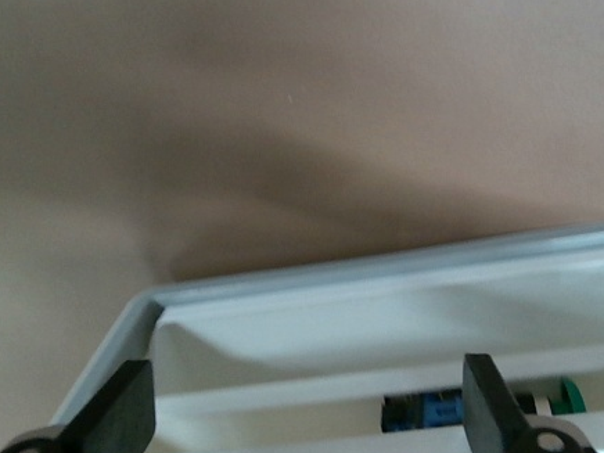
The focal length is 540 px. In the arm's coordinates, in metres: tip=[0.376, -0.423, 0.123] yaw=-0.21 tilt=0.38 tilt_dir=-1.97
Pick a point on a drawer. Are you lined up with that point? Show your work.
Drawer: at (452, 376)
Going straight down, the gripper lands at: (342, 176)
Error right in the picture ≈ 0.050 m
Error up in the picture ≈ -0.043 m
Picture right, in the arm's axes = (cos(yaw), sin(yaw)) = (cos(-0.21), sin(-0.21)) = (0.978, -0.208)
Picture up, in the arm's axes = (-sin(yaw), cos(yaw)) = (0.208, 0.978)
Move = error right × picture right + error up × picture up = 0.050 × (0.978, -0.208) + (-0.043) × (0.208, 0.978) = (0.040, -0.052) m
New position = tip + move = (0.376, -0.423) + (0.040, -0.052) = (0.416, -0.475) m
Distance to move = √(0.040² + (-0.052)²) = 0.066 m
Lined up (within 0.02 m)? 0.066 ≥ 0.02, so no
